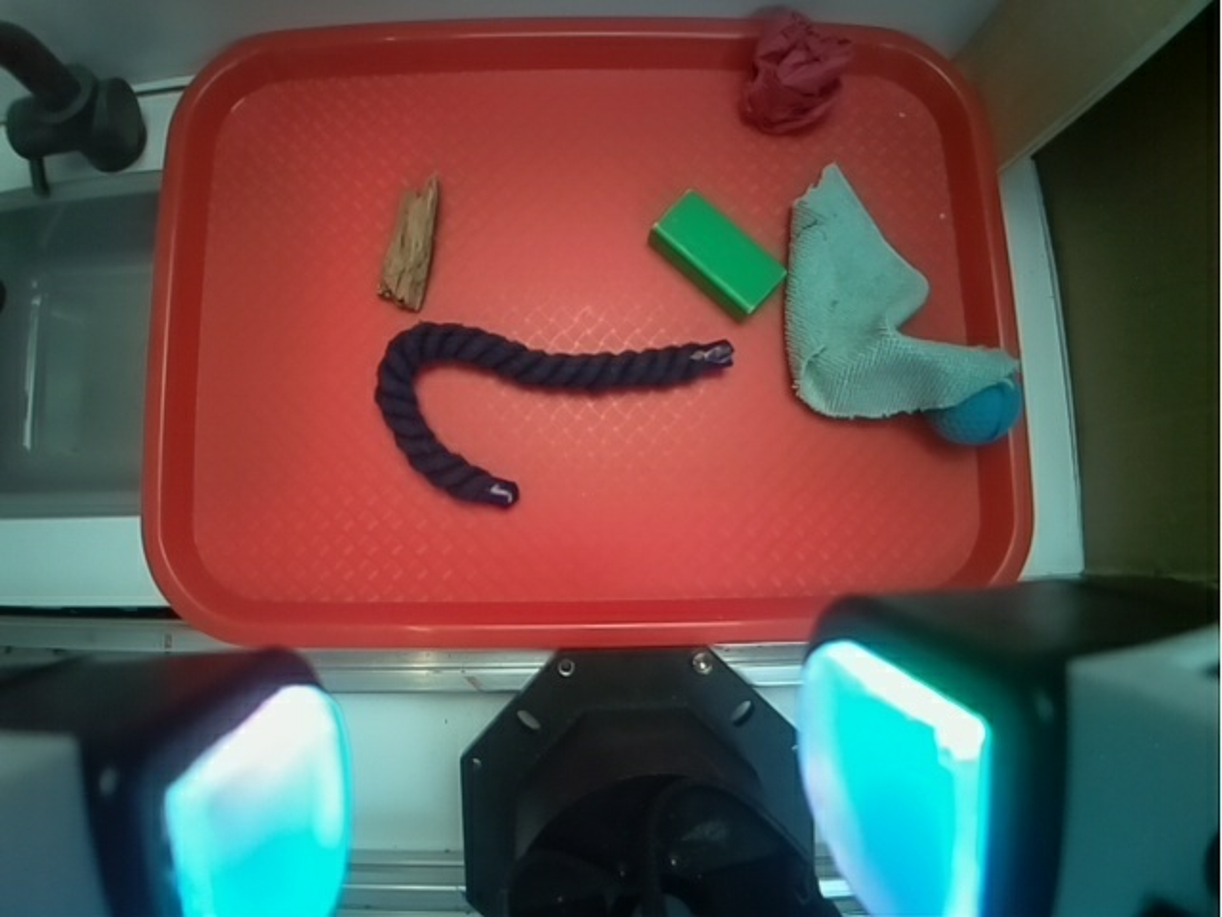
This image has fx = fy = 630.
[request] Give the true size of the blue ball along its longest axis.
(A) 35 mm
(B) 23 mm
[reply] (A) 35 mm
[request] What's the z-distance of the green block from the camera?
(A) 286 mm
(B) 148 mm
[reply] (A) 286 mm
[request] distance from the blue ball at (978, 413) to the wood chip at (413, 243)?
(A) 256 mm
(B) 406 mm
[reply] (A) 256 mm
[request] Width of the green block please.
(A) 22 mm
(B) 32 mm
[reply] (B) 32 mm
[request] Length of the green block (longest side)?
(A) 32 mm
(B) 59 mm
(C) 17 mm
(D) 9 mm
[reply] (B) 59 mm
[request] Estimate the true distance between the teal cloth at (860, 314) and the crumpled red rag at (793, 73).
(A) 114 mm
(B) 77 mm
[reply] (A) 114 mm
[request] Please report the distance between the lens and the crumpled red rag.
(A) 276 mm
(B) 540 mm
[reply] (A) 276 mm
